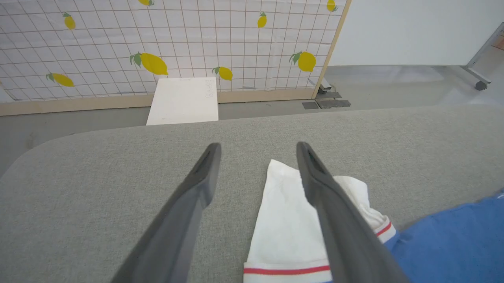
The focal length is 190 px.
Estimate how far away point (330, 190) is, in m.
0.075
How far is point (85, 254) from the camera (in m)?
0.179
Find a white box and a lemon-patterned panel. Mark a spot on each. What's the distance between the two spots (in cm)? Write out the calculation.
White box: at (183, 100), depth ≈ 67.7 cm
Lemon-patterned panel: at (177, 39), depth ≈ 64.4 cm
Offset in the image plane ≈ 20.3 cm
Depth offset = 67.7 - 64.4 = 3.3 cm
Straight-line distance = sqrt(offset in the image plane^2 + depth offset^2) = sqrt(20.3^2 + 3.3^2) = 20.6 cm
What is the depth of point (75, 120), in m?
0.765
